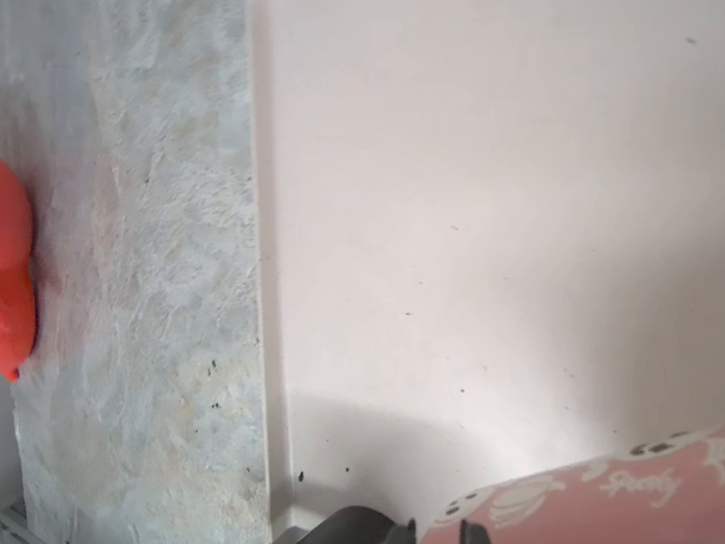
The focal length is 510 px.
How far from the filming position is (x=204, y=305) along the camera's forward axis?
35.4 cm

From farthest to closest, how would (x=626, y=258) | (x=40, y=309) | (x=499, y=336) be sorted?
(x=40, y=309) > (x=499, y=336) > (x=626, y=258)

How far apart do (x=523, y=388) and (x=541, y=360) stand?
0.01 meters

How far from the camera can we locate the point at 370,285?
10.00 inches

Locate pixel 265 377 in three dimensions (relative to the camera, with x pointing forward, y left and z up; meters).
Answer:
(0.297, 0.051, -0.055)

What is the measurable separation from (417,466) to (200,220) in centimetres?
20.3

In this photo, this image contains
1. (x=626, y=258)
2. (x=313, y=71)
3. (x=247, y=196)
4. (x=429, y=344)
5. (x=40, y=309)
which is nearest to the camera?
(x=626, y=258)

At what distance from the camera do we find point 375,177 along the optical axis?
9.65 inches

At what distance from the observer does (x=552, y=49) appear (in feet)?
0.60

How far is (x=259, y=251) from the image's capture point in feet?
0.96

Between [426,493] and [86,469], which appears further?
[86,469]

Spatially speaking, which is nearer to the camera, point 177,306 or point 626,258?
point 626,258

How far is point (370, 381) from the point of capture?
10.27 inches

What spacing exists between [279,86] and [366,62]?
61 mm

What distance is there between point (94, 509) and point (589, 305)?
48.5cm

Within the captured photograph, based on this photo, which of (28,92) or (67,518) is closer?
(28,92)

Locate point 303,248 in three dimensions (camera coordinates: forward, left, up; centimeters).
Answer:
(28.3, 3.0, 1.1)

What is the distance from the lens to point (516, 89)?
19.3 cm

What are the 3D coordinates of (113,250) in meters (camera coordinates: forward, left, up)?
(0.426, 0.187, 0.016)

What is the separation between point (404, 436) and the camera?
0.25 m

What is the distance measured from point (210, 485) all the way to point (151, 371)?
0.09 meters

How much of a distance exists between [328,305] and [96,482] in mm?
337

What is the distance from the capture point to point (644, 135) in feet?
0.54
